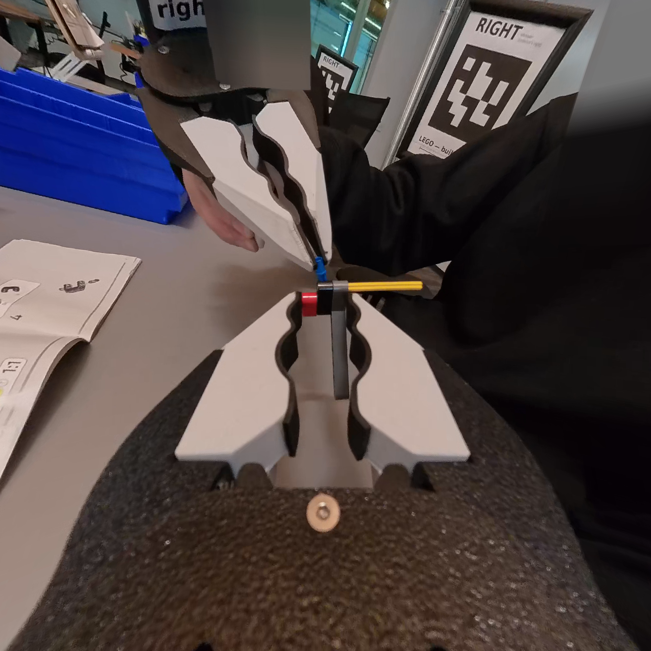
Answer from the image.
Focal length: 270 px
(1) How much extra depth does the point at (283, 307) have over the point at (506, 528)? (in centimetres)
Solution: 6.7 centimetres
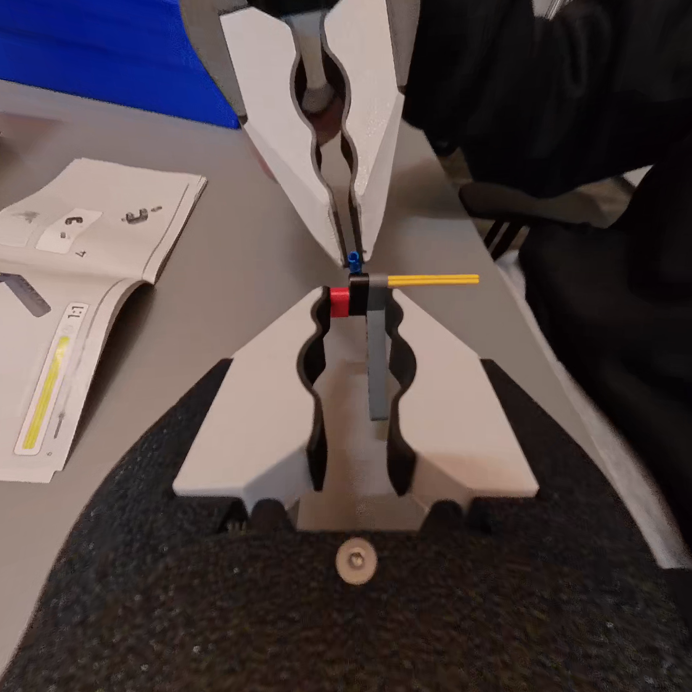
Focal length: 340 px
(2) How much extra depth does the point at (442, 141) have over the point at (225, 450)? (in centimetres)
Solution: 21.1 centimetres
